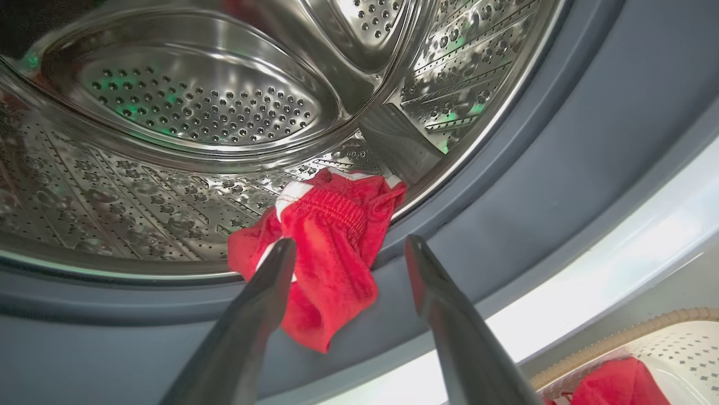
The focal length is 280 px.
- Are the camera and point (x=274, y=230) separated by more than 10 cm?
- Yes.
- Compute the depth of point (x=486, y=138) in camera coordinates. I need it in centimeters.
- 17.3 cm.
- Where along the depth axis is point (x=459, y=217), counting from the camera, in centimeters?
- 17.7 cm.
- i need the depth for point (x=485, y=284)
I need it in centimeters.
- 14.9 cm.
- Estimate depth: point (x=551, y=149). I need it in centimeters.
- 14.1 cm.
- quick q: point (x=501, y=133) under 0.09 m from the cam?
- No.
